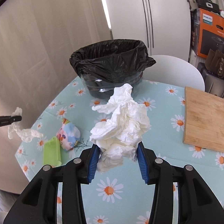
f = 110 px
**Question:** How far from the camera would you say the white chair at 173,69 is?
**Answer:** 44.8 cm

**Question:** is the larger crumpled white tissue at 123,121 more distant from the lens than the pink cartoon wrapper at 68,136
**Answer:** nope

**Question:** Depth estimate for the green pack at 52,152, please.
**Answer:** 26.6 cm

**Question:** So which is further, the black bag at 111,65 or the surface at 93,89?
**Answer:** the surface at 93,89

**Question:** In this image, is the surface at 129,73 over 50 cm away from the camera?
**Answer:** nope

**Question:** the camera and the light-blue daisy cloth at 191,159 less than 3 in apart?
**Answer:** nope

